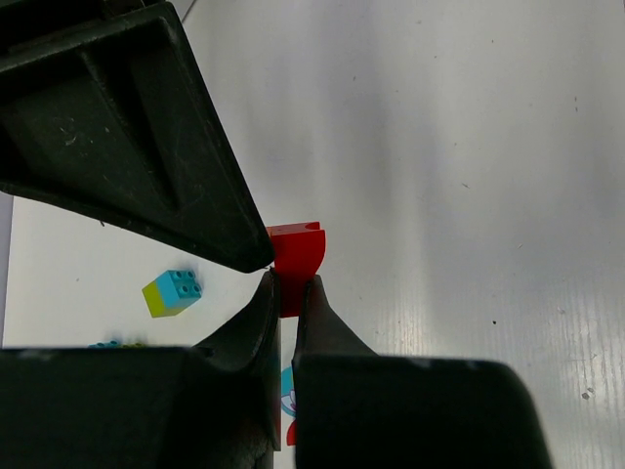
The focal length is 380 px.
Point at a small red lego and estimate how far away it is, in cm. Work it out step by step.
Location: (298, 243)
Endpoints: (276, 272), (320, 265)
Apparent span = √((320 − 276)² + (272 − 265)²) = 45 px
Actual span ≈ 1.6 cm
Depth = focal length × actual span ÷ apparent span = 380 × 1.6 ÷ 45 = 13.5 cm
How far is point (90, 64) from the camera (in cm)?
9.3
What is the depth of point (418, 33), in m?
0.316
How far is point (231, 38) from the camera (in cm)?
39.6
